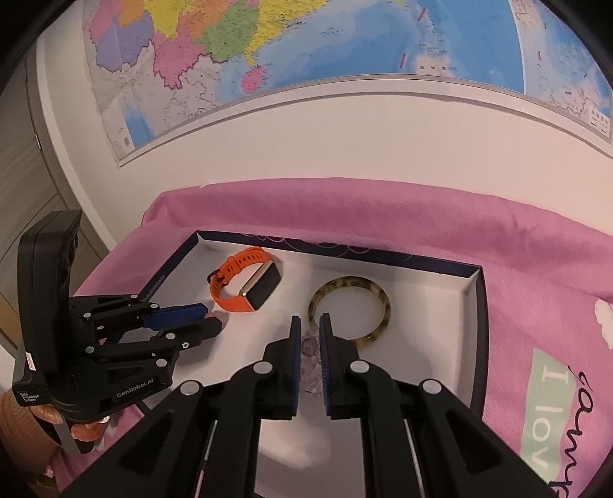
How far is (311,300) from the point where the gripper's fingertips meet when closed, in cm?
5.2

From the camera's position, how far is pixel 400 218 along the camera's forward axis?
225 millimetres

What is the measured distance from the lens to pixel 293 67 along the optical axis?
174 mm

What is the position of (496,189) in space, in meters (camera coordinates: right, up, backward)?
(0.192, 0.078, -0.172)

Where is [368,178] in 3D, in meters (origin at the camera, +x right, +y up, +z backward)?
(0.066, 0.095, -0.238)

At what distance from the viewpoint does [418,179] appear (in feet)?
0.699

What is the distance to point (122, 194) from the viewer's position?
53.9 centimetres

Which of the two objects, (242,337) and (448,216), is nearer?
(242,337)

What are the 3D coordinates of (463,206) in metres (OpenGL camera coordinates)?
(0.152, 0.057, -0.189)

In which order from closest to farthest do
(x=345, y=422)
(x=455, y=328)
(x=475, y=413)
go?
(x=475, y=413) < (x=345, y=422) < (x=455, y=328)

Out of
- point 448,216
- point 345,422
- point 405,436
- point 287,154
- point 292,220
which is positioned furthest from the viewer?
point 292,220

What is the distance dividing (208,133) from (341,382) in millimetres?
343

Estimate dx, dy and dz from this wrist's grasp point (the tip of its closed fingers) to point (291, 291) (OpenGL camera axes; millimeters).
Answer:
(-15, 14, -71)

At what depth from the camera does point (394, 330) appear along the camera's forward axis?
156mm

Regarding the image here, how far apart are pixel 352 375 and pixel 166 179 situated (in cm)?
48.8

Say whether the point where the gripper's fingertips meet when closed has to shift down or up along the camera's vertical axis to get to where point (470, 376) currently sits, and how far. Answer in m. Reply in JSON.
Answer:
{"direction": "down", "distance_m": 0.032}

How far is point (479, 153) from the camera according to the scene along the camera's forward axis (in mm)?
161

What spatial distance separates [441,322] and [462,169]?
15.0cm

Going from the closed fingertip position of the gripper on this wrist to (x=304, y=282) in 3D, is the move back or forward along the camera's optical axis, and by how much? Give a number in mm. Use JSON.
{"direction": "forward", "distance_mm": 74}

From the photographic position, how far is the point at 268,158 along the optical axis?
0.274m

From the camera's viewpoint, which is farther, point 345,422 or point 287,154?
point 287,154

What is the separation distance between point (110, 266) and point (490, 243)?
580mm

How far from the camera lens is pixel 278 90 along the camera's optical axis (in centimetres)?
20.0

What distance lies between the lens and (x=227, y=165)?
307 millimetres

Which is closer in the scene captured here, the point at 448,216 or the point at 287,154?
the point at 448,216

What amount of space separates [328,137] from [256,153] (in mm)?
101

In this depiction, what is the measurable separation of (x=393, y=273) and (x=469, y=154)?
142 mm
